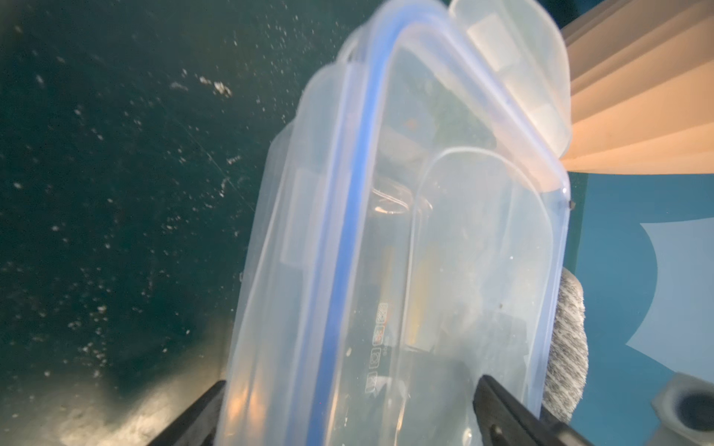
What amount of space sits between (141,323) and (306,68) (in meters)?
0.128

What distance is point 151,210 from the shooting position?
0.095 meters

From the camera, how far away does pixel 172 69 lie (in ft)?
0.311

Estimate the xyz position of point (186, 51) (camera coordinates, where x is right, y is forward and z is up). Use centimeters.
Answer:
(-6.4, 9.7, 6.9)

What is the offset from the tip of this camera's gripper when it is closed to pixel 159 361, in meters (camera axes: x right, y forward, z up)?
(-0.078, 0.005, 0.006)

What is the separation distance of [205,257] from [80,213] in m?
0.040

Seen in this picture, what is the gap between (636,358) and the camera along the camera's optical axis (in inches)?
16.89

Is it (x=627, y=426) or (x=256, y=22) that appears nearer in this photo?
(x=256, y=22)

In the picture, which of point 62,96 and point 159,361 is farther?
point 159,361

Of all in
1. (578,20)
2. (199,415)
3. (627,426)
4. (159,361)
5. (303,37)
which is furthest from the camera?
(627,426)

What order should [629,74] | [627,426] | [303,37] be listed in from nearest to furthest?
1. [303,37]
2. [629,74]
3. [627,426]

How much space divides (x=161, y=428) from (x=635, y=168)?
0.432 m

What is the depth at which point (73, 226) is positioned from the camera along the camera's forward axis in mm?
83

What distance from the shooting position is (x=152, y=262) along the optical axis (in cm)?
9.6

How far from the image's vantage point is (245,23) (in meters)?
0.108

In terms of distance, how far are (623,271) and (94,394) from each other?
683 millimetres

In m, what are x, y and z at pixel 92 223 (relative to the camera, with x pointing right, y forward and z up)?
(-0.089, 0.086, 0.006)

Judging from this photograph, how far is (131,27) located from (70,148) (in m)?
0.044

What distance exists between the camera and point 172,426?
7.0 centimetres

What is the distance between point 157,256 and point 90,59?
0.064 m

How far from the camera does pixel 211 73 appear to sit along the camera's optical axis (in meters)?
0.102

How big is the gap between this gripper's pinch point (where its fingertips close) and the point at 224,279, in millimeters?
69

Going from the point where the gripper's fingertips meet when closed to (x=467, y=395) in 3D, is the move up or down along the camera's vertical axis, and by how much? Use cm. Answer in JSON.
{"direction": "down", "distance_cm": 4.7}

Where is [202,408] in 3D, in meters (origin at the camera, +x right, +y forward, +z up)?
(-0.046, 0.076, -0.047)

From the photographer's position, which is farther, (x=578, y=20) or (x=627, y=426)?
(x=627, y=426)

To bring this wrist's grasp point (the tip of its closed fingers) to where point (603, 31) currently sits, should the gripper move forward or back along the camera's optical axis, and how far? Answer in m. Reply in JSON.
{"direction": "forward", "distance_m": 0.139}

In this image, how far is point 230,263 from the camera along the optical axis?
4.43 inches
